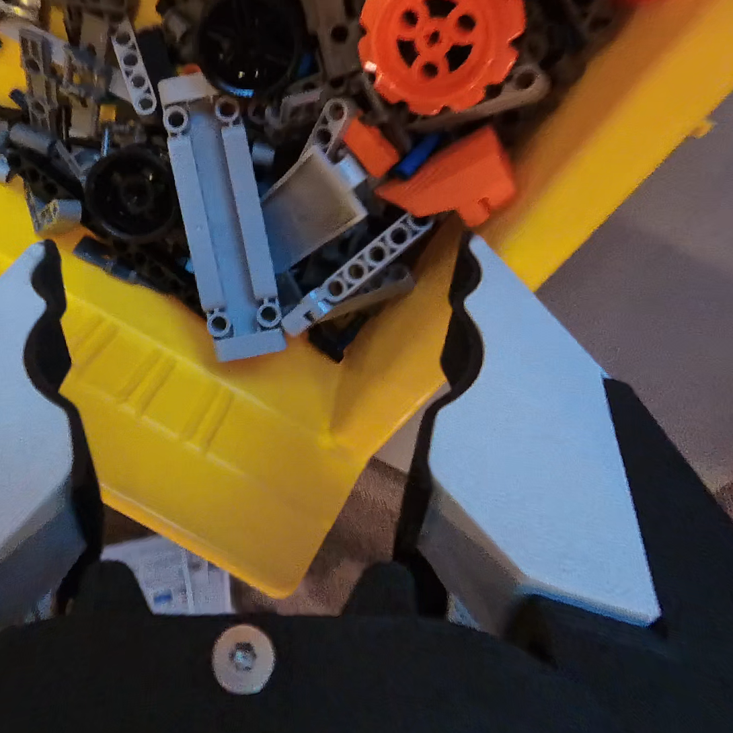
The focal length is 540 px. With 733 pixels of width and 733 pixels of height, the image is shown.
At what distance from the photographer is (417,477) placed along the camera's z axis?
0.078 meters

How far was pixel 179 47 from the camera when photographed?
0.146m

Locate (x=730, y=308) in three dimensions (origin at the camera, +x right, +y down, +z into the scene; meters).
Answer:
(0.115, -0.023, 0.204)

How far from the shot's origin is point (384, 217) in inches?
6.72

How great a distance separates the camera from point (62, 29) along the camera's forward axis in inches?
6.12

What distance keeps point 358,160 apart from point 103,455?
4.38 inches

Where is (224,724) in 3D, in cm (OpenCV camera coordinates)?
(-1.3, 3.0, 5.0)

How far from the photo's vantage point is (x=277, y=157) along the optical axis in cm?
16.2

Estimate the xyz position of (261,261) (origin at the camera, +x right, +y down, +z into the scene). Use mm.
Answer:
(-33, -33, 159)

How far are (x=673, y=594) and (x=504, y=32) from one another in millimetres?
119

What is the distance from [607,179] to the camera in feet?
0.431

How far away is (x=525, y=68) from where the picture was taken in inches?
5.40

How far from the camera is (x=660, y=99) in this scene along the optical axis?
0.120 m

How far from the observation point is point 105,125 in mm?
163
